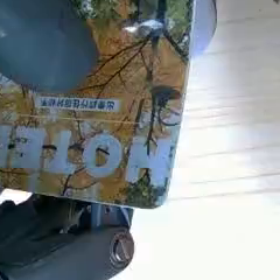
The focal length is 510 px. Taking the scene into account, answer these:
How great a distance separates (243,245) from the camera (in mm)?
235

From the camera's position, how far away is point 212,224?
0.23 m

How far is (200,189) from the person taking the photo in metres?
0.21

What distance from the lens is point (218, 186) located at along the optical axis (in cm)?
21.3

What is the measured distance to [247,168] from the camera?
20.5 centimetres

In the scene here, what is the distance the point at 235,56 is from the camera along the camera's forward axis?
17.3cm

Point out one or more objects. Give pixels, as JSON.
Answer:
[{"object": "hotel card", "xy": [93, 39]}]
